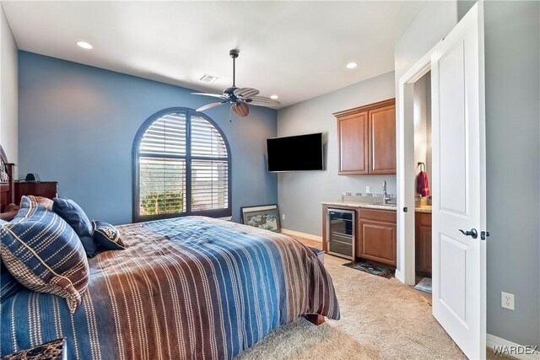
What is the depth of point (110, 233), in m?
1.944
